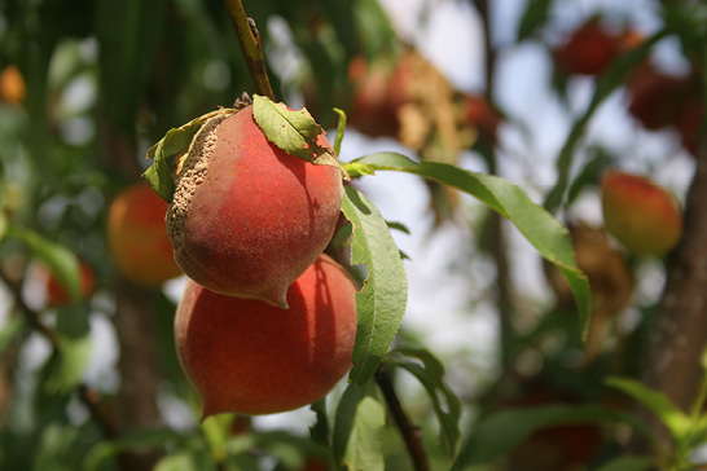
| nearest pick (the green leaf located at column 506, row 207, the ripe peach located at column 250, row 210) | ripe peach |
| Euclidean the ripe peach located at column 250, row 210–the green leaf located at column 506, row 207 (meters) | 0.113 |
| required jaw opening for the ripe peach located at column 250, row 210 (meters) | 0.065 |
